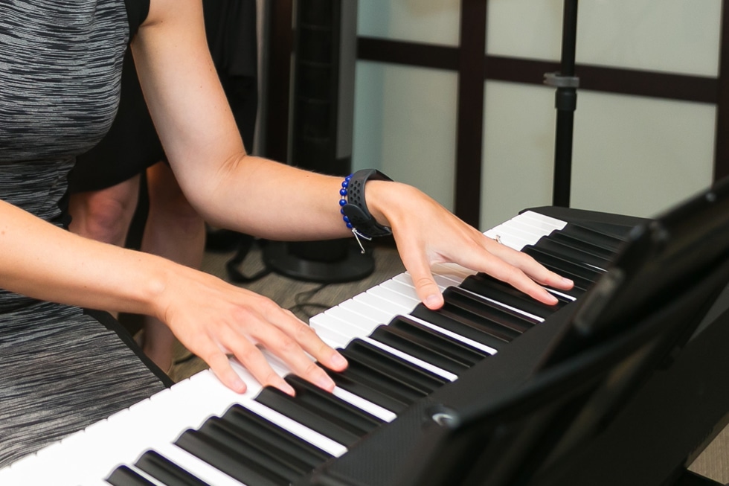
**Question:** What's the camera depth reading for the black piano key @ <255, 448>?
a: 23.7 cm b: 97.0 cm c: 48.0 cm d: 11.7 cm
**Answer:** b

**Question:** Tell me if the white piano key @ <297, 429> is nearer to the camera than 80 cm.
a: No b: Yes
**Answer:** a

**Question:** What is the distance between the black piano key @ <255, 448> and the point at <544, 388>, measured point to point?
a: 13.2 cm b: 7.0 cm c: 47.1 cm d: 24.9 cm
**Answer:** d

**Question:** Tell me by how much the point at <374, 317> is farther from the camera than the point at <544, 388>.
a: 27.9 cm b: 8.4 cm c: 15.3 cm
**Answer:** a

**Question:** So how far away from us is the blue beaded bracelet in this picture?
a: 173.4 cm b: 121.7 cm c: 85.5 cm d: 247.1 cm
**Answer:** b

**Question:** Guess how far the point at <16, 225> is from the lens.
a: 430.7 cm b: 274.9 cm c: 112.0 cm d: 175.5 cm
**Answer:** c

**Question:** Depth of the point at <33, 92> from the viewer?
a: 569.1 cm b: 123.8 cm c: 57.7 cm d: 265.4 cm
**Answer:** b

